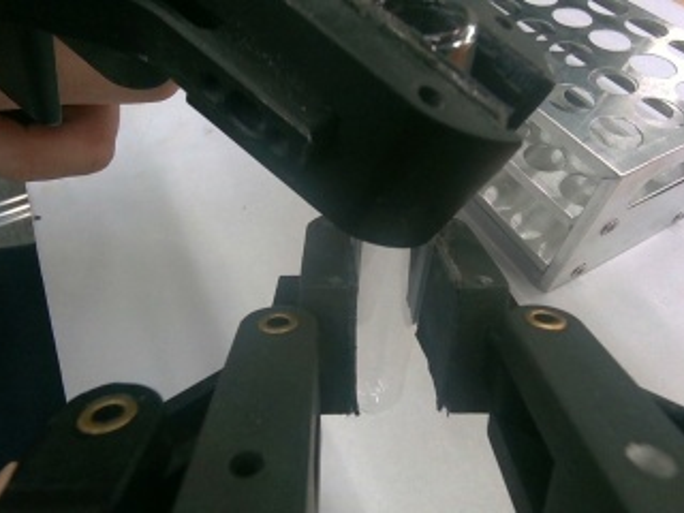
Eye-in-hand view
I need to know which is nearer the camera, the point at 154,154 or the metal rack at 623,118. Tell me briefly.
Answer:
It looks like the metal rack at 623,118 is nearer.
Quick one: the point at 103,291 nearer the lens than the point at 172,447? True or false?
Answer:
False
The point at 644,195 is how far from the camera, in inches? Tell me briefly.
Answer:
It's 7.3 inches away.
